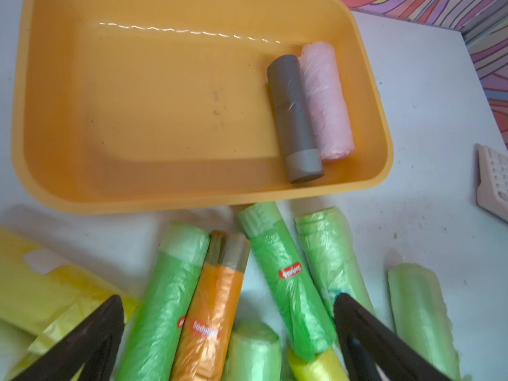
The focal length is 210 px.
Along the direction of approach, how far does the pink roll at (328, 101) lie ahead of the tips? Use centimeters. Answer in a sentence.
Looking down the gripper's axis, the fingertips are behind the pink roll at (328, 101) by 22.2 cm.
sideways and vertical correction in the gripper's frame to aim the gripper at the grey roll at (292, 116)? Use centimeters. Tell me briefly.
Move 8.0 cm right and 4.4 cm up.
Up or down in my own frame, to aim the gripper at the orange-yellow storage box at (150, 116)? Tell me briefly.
Go up.
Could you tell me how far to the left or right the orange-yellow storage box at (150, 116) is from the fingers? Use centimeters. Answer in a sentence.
Measured left/right from the fingertips, the orange-yellow storage box at (150, 116) sits 8.8 cm left.
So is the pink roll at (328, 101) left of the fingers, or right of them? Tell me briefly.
The pink roll at (328, 101) lies to the gripper's right.
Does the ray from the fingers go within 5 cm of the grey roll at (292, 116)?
nope
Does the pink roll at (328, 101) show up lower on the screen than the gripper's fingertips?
Nope.
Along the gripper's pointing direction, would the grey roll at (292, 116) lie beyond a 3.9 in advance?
yep
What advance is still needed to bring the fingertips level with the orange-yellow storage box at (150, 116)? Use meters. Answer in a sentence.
Depth-wise, along the approach, the orange-yellow storage box at (150, 116) lies in front of the fingers by 0.198 m.
